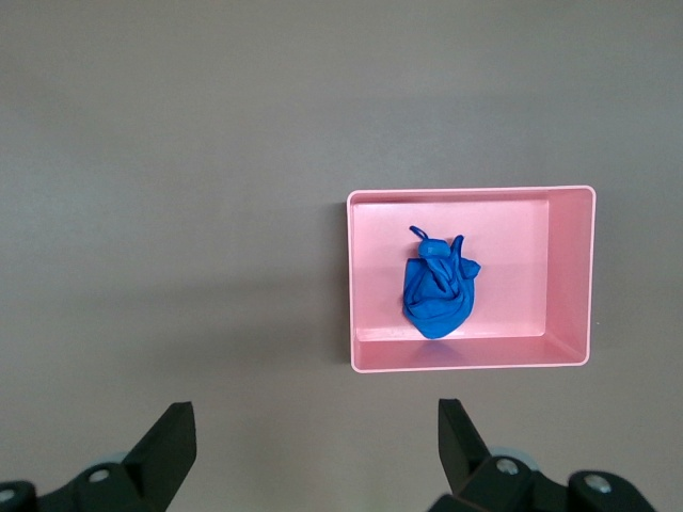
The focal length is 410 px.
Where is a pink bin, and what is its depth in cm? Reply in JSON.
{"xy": [527, 235], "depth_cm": 62.9}
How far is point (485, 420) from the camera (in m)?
0.664
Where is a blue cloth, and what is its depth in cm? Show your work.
Pixel: (440, 277)
Edges: (435, 338), (445, 241)
Span in pixels = sqrt((445 - 435)^2 + (338 - 241)^2) = 98 px
Real span ≈ 15.1 cm
Distance = focal length * real span / span in pixels = 410 * 15.1 / 98 = 63.2 cm
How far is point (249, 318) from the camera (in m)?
0.642
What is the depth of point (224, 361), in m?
0.650
